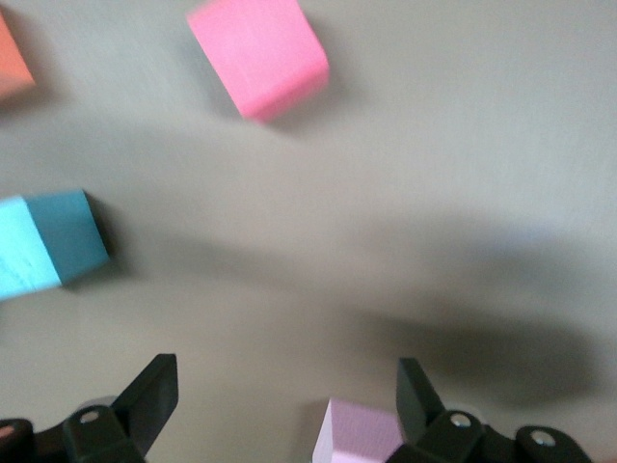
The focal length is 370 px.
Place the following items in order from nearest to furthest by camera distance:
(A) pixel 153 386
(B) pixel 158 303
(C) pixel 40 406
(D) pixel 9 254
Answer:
1. (A) pixel 153 386
2. (D) pixel 9 254
3. (B) pixel 158 303
4. (C) pixel 40 406

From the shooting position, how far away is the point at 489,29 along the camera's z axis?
10.24 inches

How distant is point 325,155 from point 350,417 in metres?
0.217

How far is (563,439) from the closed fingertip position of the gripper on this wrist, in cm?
10.2

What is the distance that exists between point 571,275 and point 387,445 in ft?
0.656

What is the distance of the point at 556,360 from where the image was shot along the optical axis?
0.312m

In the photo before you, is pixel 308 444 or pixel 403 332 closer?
pixel 403 332

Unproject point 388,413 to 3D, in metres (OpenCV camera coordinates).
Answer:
(0.067, 0.157, 0.328)

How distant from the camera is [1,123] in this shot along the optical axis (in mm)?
284

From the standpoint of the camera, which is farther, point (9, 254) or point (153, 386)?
point (9, 254)

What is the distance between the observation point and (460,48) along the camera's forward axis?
0.864 feet

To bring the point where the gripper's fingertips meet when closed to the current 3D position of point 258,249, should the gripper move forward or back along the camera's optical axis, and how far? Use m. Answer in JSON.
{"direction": "forward", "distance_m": 0.135}

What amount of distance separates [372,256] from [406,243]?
0.028m

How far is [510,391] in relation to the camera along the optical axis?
320mm

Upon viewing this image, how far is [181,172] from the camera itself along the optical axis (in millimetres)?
287

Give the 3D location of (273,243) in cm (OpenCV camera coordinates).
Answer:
(-3.0, 0.6, 29.8)

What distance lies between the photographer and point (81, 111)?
0.280 meters

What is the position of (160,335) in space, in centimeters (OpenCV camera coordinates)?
(-12.9, 8.5, 31.7)

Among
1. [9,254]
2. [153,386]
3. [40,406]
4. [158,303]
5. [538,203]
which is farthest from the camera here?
[40,406]

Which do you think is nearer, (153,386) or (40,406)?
(153,386)

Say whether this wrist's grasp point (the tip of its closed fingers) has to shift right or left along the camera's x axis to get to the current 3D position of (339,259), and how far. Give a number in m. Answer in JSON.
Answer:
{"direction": "right", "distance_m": 0.033}

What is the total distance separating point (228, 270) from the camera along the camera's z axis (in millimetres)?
303

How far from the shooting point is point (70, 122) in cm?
28.2

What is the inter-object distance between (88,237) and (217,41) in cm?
17.9

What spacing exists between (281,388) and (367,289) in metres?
0.117

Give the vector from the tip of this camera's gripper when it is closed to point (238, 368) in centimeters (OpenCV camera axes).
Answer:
(-5.3, 5.3, 15.8)

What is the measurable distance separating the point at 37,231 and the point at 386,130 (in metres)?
0.248
